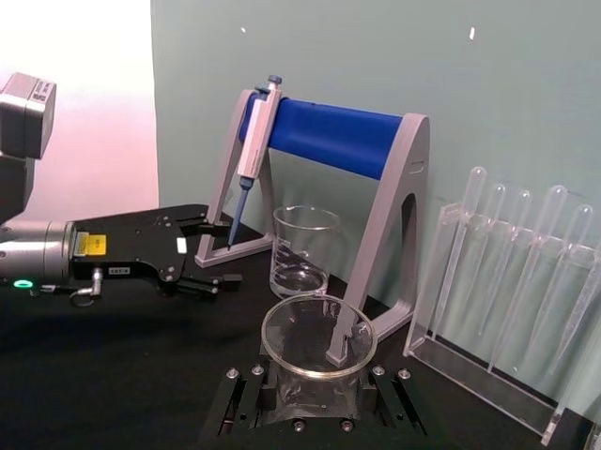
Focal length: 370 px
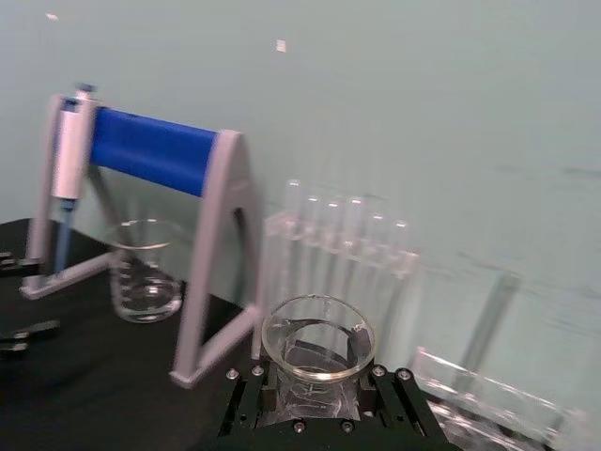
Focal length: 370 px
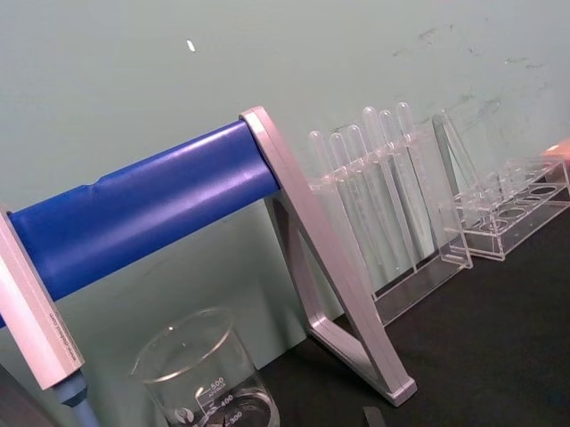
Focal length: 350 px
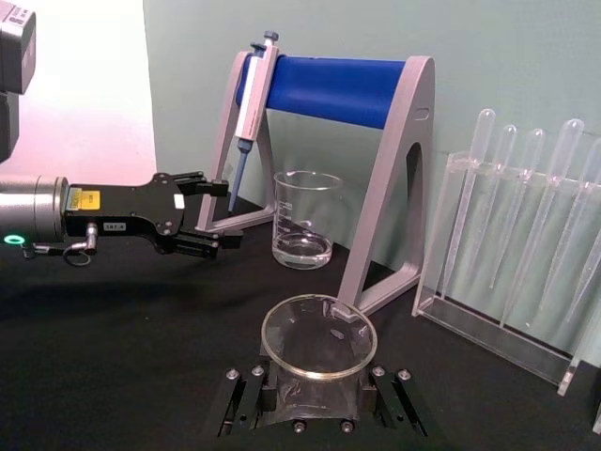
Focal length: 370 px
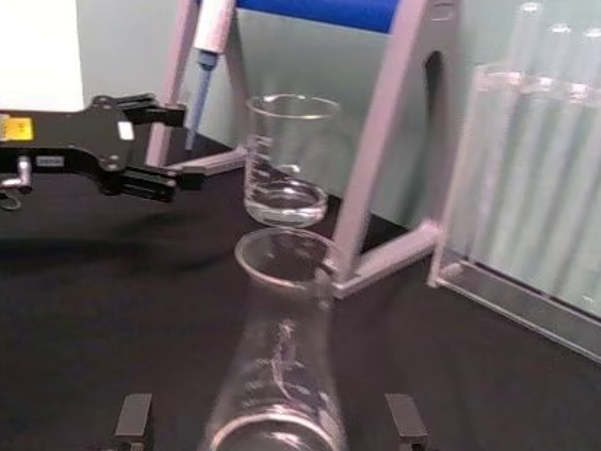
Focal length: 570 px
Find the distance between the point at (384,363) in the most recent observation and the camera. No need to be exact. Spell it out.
Sixteen inches
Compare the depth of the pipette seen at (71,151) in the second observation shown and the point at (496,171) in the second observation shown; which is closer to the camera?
The point at (496,171) in the second observation shown
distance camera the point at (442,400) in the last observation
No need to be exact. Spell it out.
Fifteen inches
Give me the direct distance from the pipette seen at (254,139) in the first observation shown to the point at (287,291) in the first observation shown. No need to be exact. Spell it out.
Eight inches
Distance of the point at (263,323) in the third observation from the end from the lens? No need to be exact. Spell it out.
Twenty inches
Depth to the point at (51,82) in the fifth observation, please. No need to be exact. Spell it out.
Forty-one inches
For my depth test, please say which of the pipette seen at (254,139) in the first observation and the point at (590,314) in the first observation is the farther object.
The pipette seen at (254,139) in the first observation
